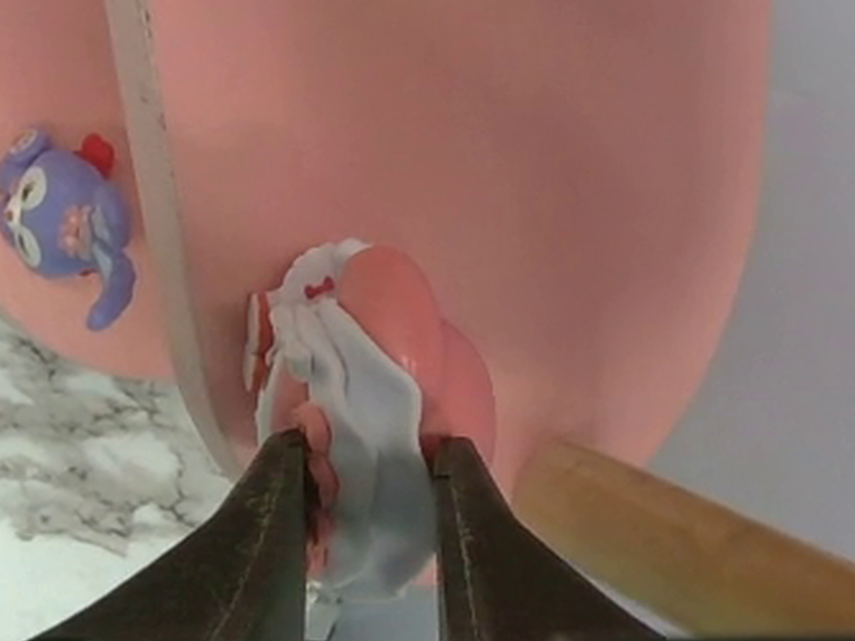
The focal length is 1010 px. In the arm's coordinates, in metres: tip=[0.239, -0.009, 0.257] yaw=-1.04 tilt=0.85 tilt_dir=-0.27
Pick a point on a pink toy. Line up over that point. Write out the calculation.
Pink toy: at (356, 363)
Where the gripper would land: (377, 451)
Offset right in the image ≈ -0.001 m
Offset up in the image ≈ 0.014 m
Image right, in the arm's axes = (cos(yaw), sin(yaw)) = (cos(-1.04), sin(-1.04)) = (0.506, -0.862)
Image up, in the arm's axes = (-sin(yaw), cos(yaw)) = (0.862, 0.506)
Move = offset right * image right + offset up * image up = -0.001 * (0.506, -0.862) + 0.014 * (0.862, 0.506) = (0.012, 0.008) m
New position = tip + move = (0.239, -0.009) + (0.012, 0.008) = (0.251, -0.001) m
Length of the move = sqrt(0.012^2 + 0.008^2) = 0.014 m
Already lined up (within 0.02 m)? 0.014 < 0.02, so yes
